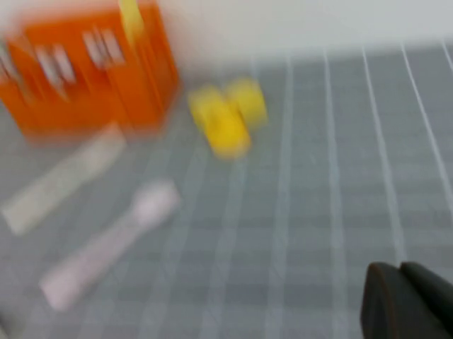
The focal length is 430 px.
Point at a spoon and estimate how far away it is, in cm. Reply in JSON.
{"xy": [113, 244], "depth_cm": 41.1}
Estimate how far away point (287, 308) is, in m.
0.339
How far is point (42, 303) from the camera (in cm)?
37.6
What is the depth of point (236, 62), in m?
0.610
